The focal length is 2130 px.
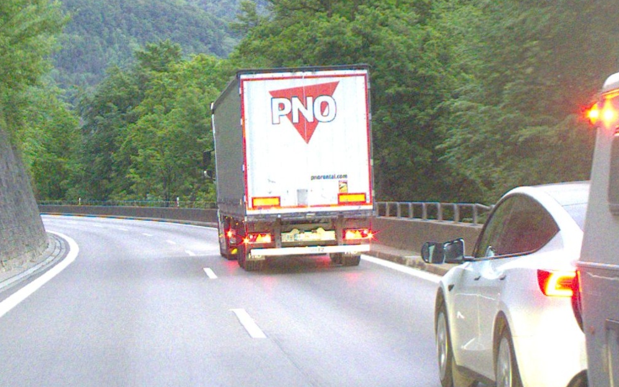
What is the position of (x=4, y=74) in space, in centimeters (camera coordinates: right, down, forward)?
(-786, -304, 5468)

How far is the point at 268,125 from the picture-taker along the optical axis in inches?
1596

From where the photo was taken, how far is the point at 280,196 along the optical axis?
40.7 metres

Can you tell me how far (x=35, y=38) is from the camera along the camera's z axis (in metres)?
60.4

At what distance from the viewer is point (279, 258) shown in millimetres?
42838

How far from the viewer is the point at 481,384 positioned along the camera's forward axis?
15.2 metres

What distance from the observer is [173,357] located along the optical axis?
20.9 metres

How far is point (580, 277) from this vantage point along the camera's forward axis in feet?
40.7

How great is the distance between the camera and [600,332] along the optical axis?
1203cm

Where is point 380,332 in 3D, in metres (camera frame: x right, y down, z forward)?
(0.79, 1.56, 24.13)

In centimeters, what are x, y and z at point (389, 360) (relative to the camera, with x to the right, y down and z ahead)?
(78, 162, 2087)

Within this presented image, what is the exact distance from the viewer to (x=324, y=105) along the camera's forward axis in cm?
4072
